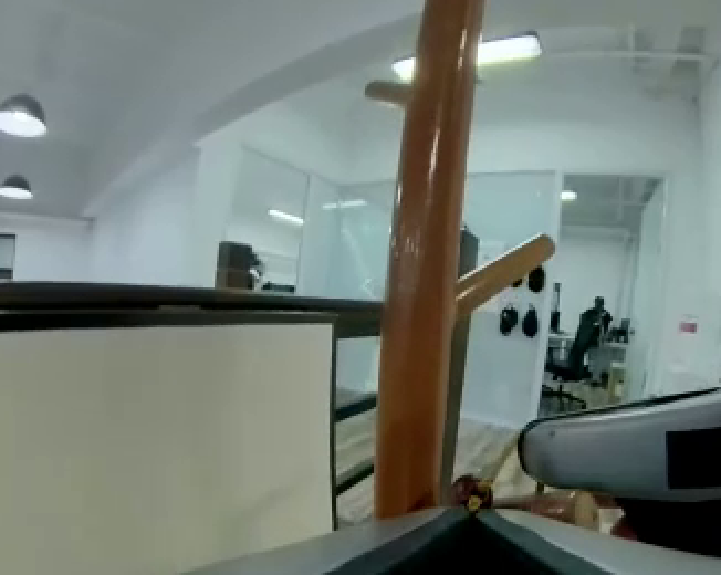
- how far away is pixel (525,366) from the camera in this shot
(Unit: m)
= 2.606
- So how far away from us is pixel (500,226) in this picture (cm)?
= 287.2
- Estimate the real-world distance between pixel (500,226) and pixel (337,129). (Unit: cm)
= 222.2
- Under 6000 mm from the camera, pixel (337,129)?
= yep
